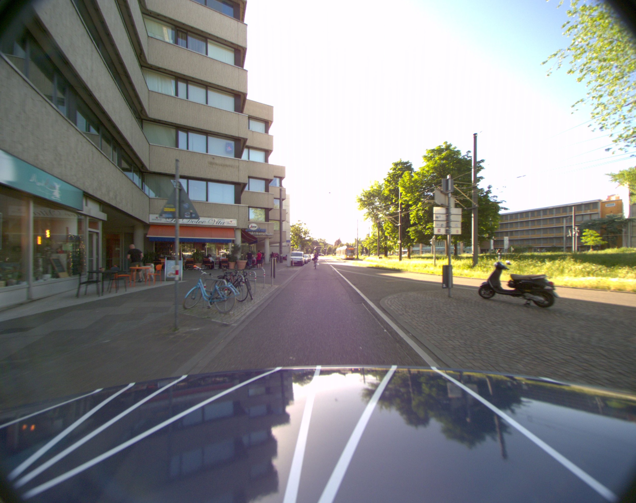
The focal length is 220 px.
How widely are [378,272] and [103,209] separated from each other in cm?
1847

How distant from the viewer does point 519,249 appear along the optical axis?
69.7 metres

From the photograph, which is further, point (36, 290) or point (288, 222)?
point (288, 222)

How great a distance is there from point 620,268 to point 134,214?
28.7 meters

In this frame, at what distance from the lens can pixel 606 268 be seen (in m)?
13.0

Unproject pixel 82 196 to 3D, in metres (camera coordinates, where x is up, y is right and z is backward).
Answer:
(2.08, -8.66, -8.18)

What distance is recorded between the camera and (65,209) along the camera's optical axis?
273 inches

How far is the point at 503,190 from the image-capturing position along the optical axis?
1377 centimetres

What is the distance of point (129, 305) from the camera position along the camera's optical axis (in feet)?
22.1

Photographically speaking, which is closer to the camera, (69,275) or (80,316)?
(80,316)

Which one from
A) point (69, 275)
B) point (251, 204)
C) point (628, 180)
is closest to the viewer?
point (69, 275)

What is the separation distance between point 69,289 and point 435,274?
19.4 m

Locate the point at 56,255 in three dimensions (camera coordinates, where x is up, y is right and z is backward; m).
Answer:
(-0.04, -8.86, -7.52)

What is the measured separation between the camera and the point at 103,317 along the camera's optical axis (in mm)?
5544

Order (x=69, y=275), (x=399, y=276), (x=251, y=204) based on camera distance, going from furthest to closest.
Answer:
(x=251, y=204), (x=399, y=276), (x=69, y=275)

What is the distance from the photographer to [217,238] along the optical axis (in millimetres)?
17677

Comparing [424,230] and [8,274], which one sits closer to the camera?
[8,274]

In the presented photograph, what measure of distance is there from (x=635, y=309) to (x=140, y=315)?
14.0m

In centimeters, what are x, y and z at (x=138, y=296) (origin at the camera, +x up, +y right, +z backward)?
(-149, -636, -787)

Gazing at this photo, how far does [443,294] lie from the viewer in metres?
7.04

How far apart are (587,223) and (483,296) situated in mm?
84351

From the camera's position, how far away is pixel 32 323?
194 inches

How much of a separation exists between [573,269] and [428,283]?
30.6ft
